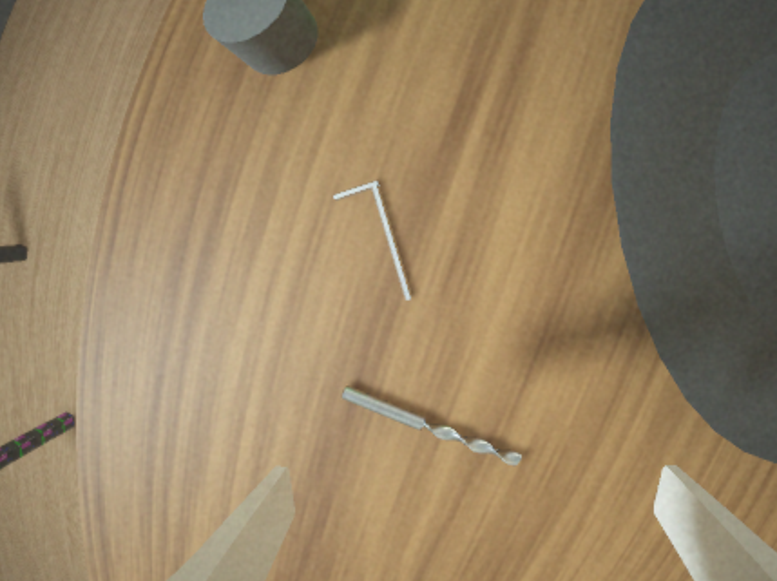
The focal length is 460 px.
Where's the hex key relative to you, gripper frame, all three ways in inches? 1.3 inches to the left, 2.8 inches up, 2.9 inches forward
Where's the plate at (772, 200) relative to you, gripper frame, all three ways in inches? 5.4 inches to the right, 3.7 inches up, 2.7 inches forward
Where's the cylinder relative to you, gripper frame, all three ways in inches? 2.9 inches to the left, 5.9 inches up, 1.6 inches forward
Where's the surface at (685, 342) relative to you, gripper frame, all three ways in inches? 3.4 inches to the right, 1.2 inches up, 2.2 inches forward
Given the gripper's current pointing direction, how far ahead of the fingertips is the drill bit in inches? 2.7 inches
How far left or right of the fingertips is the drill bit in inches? 0.8 inches to the left
